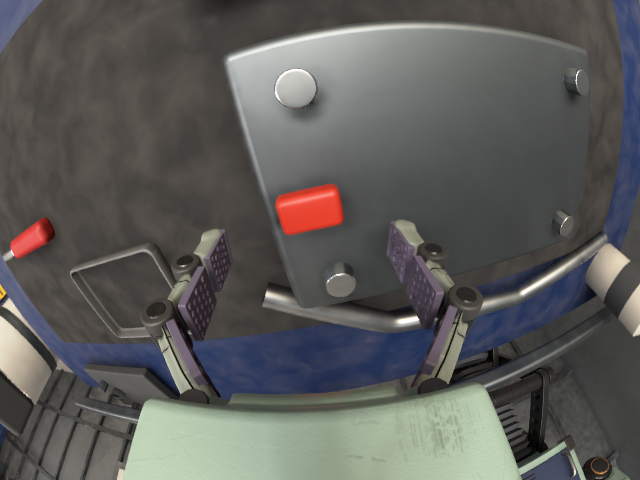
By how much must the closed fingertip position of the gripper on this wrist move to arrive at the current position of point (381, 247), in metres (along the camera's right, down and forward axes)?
(0.050, 0.001, 0.046)

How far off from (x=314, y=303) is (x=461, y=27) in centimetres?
22.7

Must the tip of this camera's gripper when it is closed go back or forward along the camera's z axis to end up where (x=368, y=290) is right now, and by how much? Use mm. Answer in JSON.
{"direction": "forward", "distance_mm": 66}

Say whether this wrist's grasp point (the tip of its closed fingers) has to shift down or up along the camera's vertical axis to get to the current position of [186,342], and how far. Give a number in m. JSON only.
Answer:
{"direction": "down", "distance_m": 0.031}

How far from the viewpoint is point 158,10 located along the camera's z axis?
120 mm

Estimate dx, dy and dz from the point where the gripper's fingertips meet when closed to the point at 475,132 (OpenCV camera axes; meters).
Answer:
(0.108, -0.076, 0.004)

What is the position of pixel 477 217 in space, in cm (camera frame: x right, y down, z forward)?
(12.0, -1.7, 17.7)

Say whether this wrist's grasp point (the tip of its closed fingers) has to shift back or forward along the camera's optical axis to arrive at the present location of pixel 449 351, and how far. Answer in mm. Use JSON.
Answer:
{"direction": "back", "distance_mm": 71}

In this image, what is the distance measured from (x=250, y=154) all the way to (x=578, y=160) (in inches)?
10.92

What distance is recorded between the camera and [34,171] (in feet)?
0.547

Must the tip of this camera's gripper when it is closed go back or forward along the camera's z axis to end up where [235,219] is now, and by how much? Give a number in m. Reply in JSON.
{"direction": "forward", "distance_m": 0.077}

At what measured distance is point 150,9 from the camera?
4.66 inches

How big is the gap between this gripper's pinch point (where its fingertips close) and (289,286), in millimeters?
126

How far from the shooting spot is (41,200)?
0.607 ft

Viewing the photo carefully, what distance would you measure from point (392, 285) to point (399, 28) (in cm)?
18.3

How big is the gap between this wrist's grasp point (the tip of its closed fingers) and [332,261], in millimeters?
53

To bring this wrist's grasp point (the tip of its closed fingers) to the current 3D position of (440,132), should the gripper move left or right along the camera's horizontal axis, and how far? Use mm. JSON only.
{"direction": "right", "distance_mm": 81}

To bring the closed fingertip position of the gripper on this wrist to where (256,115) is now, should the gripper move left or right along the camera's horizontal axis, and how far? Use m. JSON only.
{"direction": "left", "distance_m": 0.030}

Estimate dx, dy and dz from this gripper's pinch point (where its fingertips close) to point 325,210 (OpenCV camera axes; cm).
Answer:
(0.9, -2.0, -0.1)

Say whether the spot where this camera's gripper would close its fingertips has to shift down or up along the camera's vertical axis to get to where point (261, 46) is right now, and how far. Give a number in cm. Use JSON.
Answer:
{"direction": "up", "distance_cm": 11.1}
